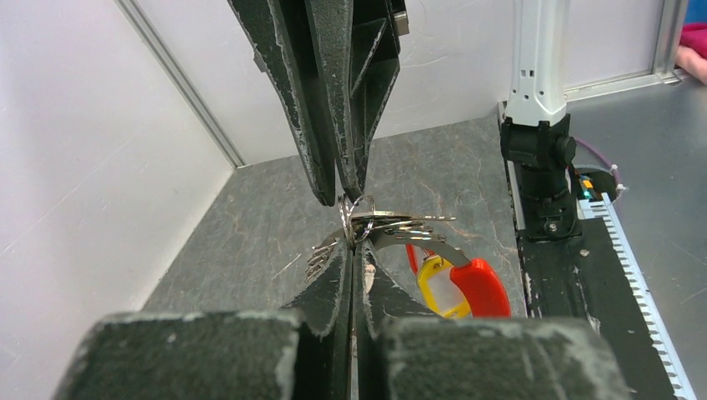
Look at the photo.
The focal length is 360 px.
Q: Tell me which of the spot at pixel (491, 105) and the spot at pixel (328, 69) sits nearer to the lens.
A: the spot at pixel (328, 69)
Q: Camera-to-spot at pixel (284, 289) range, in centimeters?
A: approximately 61.5cm
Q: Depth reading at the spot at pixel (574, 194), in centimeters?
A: approximately 54.6cm
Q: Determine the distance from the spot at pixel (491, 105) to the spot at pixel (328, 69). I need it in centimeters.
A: approximately 77.0cm
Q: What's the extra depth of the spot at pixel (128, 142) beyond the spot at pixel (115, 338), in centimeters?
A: approximately 73.8cm
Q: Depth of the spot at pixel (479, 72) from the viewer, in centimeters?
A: approximately 76.3cm
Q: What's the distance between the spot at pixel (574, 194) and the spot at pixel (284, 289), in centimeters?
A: approximately 48.8cm
